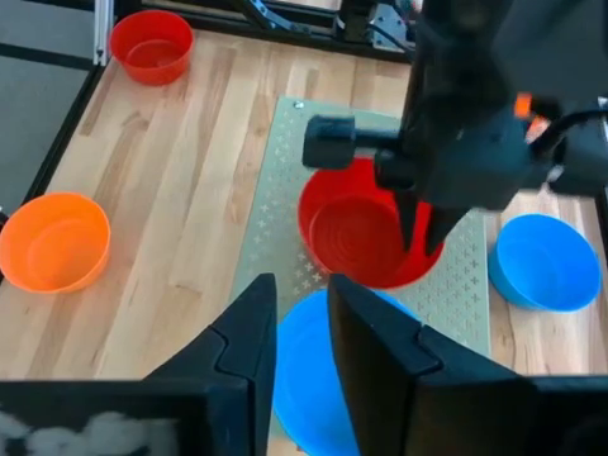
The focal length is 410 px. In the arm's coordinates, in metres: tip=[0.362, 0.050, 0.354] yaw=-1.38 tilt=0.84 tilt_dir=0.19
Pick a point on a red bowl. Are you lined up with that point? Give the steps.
Red bowl: pixel (365, 245)
Spot straight below the gripper: (280, 406)
Error right in the image ~ 0.073 m
Error up in the image ~ 0.119 m
Image right, in the arm's axes = (cos(yaw), sin(yaw)) = (cos(-1.38), sin(-1.38)) = (0.190, -0.982)
Image up, in the arm's axes = (-sin(yaw), cos(yaw)) = (0.982, 0.190)
Move = error right * image right + error up * image up = 0.073 * (0.190, -0.982) + 0.119 * (0.982, 0.190) = (0.131, -0.049) m
Target = tip + move = (0.362, 0.050) + (0.131, -0.049) = (0.493, 0.001) m
Distance to move = sqrt(0.131**2 + (-0.049)**2) = 0.140 m
Lined up (within 0.02 m)? 0.140 >= 0.02, so no
